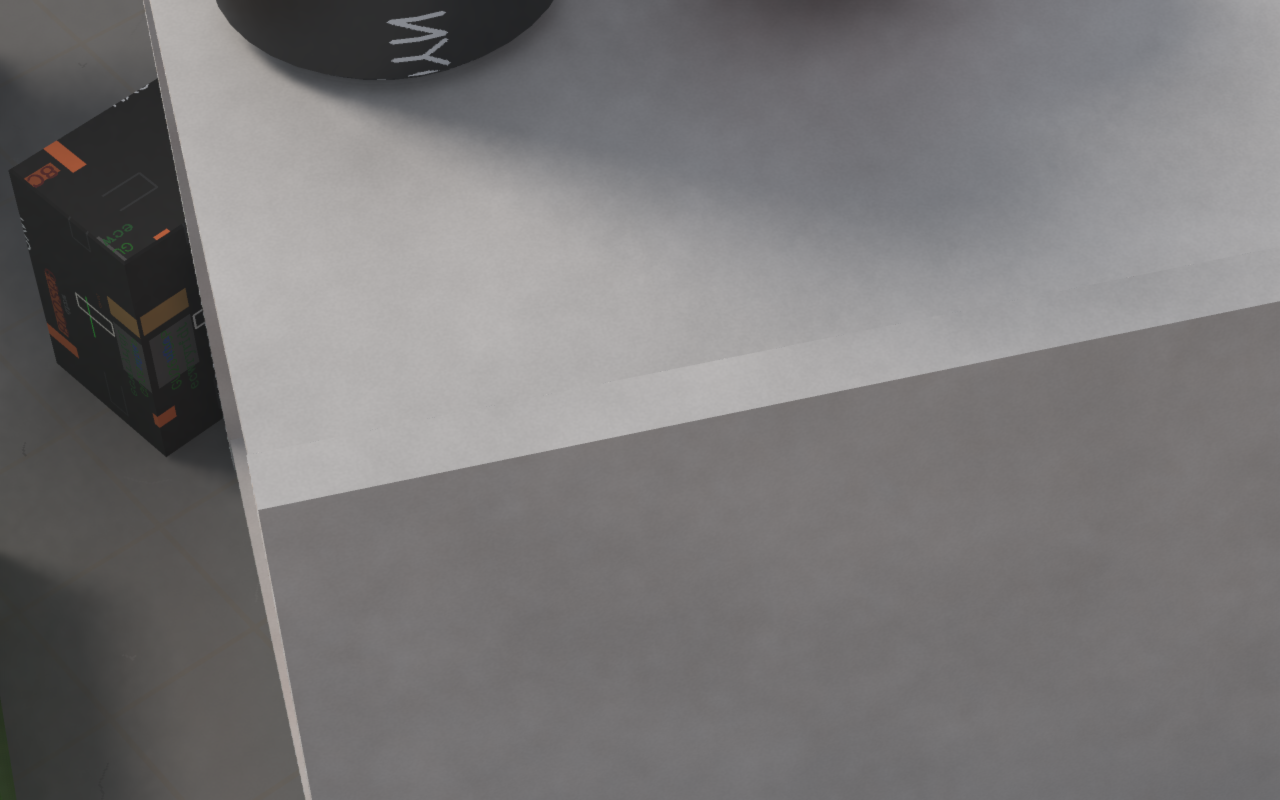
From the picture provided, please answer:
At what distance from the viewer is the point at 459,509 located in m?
0.64

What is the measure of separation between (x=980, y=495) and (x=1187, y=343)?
5.9cm

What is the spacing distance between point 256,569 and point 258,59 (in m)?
0.30

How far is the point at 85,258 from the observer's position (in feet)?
3.15

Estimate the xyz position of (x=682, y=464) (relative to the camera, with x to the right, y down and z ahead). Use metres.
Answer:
(0.009, 0.014, 0.647)

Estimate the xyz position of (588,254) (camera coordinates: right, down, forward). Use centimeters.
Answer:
(-1.2, -3.2, 67.1)

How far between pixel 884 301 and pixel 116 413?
1.413 feet

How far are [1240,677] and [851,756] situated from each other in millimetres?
103

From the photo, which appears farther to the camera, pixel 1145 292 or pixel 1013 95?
pixel 1013 95

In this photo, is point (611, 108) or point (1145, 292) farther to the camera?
point (611, 108)

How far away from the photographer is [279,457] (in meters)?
0.63

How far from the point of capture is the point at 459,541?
2.124 feet

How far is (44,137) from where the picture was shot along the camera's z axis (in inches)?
43.90

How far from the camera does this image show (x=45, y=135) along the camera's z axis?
111.6 centimetres

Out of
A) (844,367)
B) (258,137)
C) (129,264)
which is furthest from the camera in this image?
(129,264)

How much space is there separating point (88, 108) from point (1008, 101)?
1.695 ft

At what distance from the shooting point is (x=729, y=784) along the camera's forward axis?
0.74 meters

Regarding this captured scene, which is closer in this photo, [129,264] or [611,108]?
[611,108]

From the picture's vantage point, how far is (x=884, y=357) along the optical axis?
2.125ft

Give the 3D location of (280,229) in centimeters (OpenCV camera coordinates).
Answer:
(-8.1, -3.8, 67.8)

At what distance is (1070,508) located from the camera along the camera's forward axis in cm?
69.3

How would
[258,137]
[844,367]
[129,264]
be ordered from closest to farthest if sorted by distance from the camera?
1. [844,367]
2. [258,137]
3. [129,264]

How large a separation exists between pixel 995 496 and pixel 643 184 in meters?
0.11
